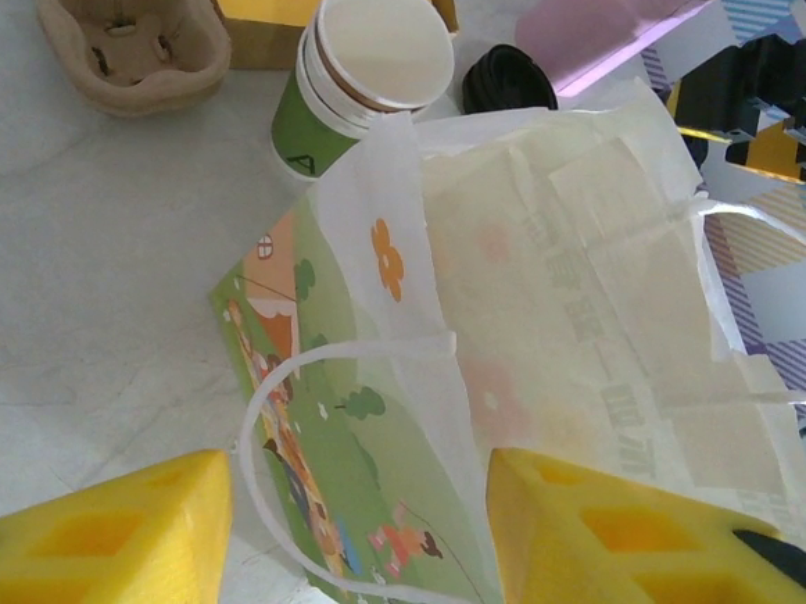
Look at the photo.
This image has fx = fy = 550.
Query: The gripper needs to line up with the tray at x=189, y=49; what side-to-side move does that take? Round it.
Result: left 0.11 metres
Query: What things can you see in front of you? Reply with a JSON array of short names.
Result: ["paper bag with handles", "stack of paper cups", "moulded cardboard cup carrier", "black lids", "pink object", "yellow-orange box", "patterned cloth"]
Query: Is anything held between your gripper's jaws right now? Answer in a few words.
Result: No, nothing is held.
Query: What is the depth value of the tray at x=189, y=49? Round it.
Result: 0.37 metres
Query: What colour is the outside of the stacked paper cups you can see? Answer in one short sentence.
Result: The outside of the stacked cups is green.
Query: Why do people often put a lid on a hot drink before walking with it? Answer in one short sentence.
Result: A lid helps stop the drink from spilling and keeps it warm for longer.
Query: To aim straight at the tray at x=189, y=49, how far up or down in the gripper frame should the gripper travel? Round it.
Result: up 0.05 metres
